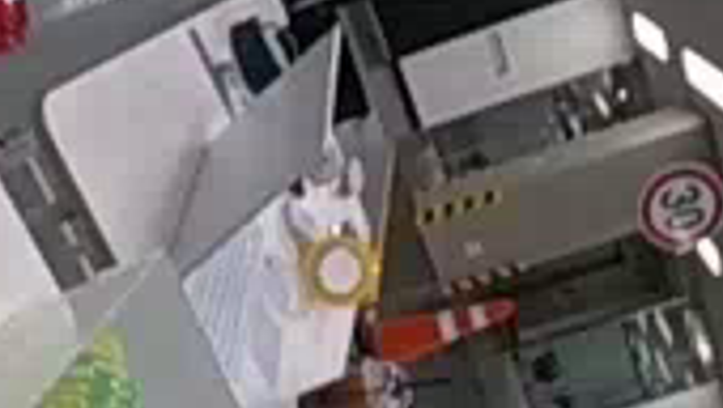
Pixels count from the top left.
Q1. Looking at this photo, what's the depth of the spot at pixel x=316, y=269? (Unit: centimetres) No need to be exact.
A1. 146

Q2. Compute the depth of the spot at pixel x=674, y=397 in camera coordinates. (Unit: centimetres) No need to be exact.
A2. 871

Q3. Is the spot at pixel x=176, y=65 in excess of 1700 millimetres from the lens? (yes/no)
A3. No

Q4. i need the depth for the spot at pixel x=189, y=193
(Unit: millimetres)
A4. 1111

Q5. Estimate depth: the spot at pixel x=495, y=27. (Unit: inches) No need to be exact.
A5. 326

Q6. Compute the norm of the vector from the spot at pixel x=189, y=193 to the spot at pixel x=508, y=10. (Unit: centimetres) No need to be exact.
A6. 748

